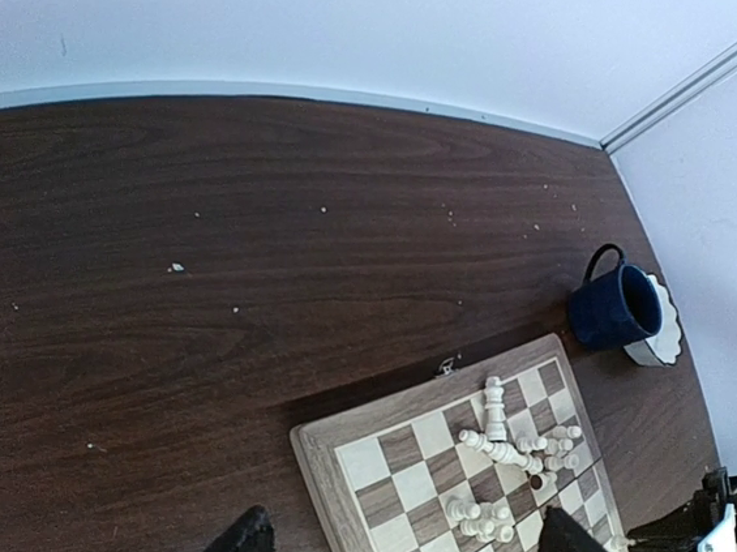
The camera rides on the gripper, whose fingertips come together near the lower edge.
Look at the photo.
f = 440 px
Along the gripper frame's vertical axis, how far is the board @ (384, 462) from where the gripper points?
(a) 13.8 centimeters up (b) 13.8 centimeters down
b
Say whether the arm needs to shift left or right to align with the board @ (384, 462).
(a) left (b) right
a
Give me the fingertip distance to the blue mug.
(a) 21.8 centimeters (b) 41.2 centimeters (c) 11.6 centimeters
b
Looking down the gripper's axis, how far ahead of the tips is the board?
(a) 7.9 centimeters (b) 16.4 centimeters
b
